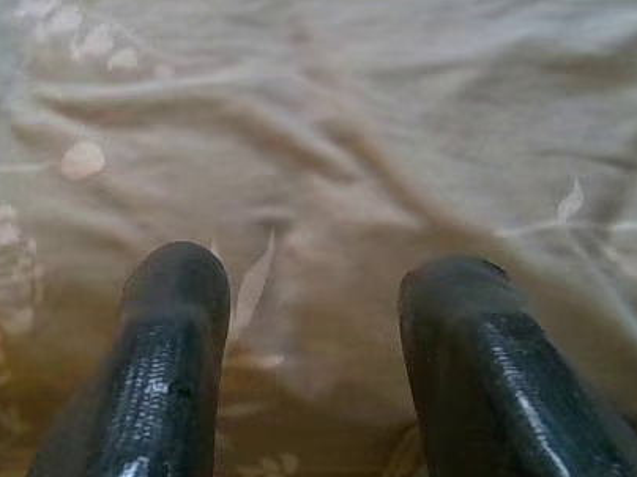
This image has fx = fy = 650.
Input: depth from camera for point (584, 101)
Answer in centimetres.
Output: About 30.9 cm
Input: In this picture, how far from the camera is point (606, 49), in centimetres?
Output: About 32.3 cm
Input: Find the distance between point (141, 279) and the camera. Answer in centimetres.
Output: About 8.9 cm
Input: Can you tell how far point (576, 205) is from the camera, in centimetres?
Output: About 28.7 cm
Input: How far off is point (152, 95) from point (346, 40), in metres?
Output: About 0.101 m
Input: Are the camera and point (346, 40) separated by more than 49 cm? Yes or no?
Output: No
